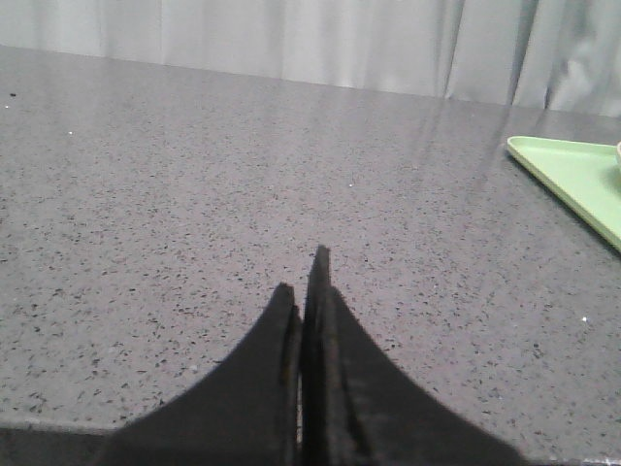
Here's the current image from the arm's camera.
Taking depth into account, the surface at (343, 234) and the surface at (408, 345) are 0.105 metres apart.
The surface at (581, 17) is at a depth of 0.715 metres.
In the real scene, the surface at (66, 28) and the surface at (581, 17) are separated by 0.765 metres, point to point.
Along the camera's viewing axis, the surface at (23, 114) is 0.459 metres out.
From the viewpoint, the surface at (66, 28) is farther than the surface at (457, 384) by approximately 0.502 metres.
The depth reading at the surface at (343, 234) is 0.316 metres.
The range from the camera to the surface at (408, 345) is 0.226 metres.
